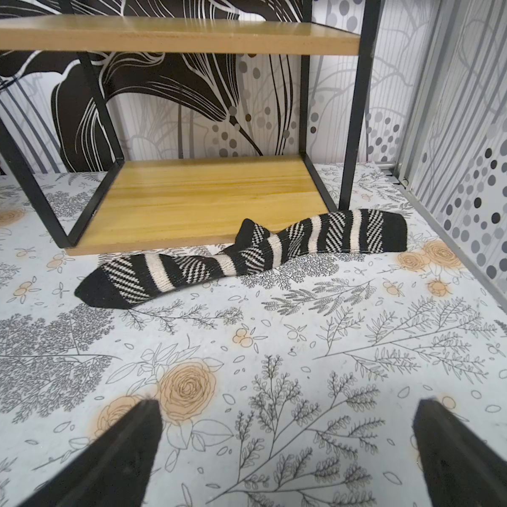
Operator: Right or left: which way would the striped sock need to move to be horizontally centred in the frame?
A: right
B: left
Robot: A: right
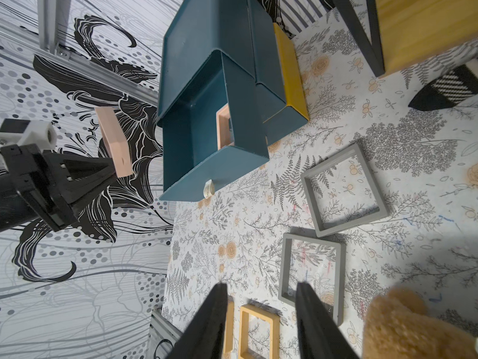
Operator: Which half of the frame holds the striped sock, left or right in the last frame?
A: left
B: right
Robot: B: right
